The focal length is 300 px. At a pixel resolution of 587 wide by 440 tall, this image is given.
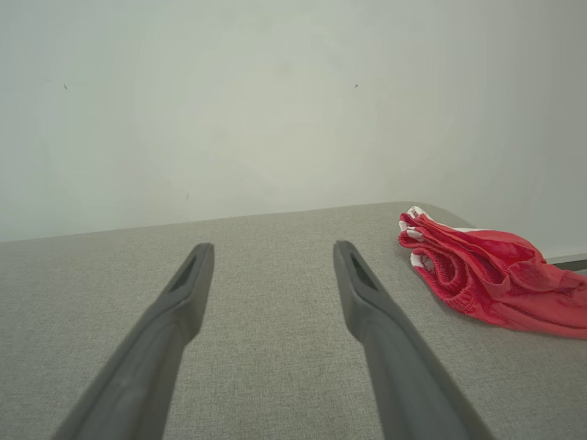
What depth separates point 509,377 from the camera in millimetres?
218

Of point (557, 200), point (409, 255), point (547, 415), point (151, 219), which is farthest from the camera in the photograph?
point (557, 200)

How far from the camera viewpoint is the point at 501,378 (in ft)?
0.713

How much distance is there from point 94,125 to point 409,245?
2.067 feet

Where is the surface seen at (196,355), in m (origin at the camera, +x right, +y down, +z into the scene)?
(-0.080, 0.112, 0.237)

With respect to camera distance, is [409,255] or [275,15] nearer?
[409,255]

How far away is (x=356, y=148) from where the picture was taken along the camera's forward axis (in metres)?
0.668

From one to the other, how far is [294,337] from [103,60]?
0.623 metres

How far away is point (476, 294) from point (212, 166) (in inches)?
21.47

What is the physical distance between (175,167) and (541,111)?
809mm

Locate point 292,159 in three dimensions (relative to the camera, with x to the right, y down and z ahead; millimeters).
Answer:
(-2, -133, 663)

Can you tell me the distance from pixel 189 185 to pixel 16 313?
41.4cm

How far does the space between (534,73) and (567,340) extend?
0.632 m

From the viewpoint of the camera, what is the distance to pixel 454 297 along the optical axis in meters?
0.261

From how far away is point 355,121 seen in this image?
64.9cm

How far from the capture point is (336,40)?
594 millimetres

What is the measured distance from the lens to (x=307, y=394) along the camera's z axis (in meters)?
0.208

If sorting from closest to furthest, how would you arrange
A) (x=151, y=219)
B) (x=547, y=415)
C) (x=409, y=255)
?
(x=547, y=415)
(x=409, y=255)
(x=151, y=219)

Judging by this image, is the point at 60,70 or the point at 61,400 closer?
the point at 61,400

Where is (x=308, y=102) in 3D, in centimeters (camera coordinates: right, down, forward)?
(3.1, -23.8, 62.7)

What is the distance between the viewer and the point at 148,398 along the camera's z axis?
0.188 ft

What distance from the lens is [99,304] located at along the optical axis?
0.963 ft

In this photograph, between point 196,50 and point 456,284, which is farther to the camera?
point 196,50
